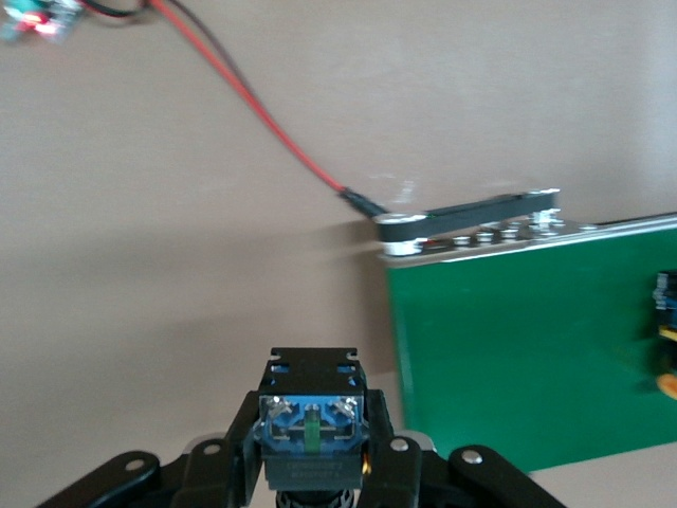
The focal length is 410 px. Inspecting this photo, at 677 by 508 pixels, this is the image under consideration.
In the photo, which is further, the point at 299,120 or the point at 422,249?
the point at 299,120

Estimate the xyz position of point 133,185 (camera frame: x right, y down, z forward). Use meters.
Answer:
(-0.133, -0.047, 0.261)

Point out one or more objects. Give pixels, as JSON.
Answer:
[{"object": "red wire", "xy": [254, 100]}]

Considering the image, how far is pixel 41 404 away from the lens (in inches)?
11.19

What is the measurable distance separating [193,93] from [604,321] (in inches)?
11.34

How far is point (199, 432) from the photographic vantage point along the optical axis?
304 mm

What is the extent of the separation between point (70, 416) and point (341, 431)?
0.258 meters

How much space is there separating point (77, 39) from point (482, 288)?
0.277 metres

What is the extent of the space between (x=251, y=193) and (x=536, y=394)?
0.221m

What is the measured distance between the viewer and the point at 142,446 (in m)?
0.300

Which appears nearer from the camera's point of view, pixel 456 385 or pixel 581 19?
pixel 456 385

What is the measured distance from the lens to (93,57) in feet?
0.795

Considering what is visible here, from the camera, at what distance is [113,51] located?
24.3cm

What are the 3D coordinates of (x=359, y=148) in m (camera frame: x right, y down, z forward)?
(0.011, -0.073, 0.273)

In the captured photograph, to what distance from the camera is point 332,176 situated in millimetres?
275

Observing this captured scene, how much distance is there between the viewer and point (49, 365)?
10.98 inches

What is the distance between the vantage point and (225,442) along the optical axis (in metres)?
0.119

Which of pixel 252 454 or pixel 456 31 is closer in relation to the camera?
pixel 252 454
